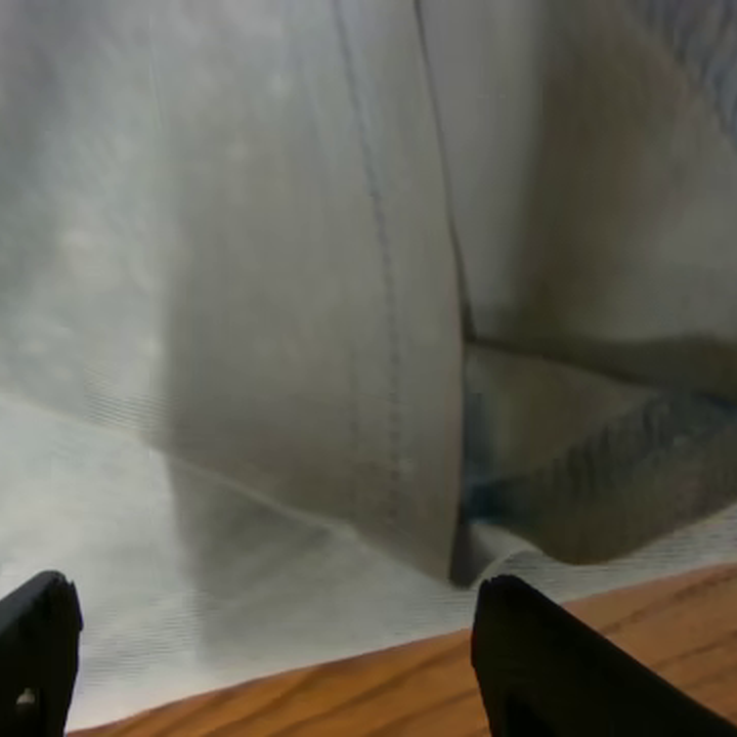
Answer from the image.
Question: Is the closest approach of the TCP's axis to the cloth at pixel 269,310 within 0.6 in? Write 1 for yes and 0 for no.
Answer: 0

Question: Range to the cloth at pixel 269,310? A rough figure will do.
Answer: 4 in

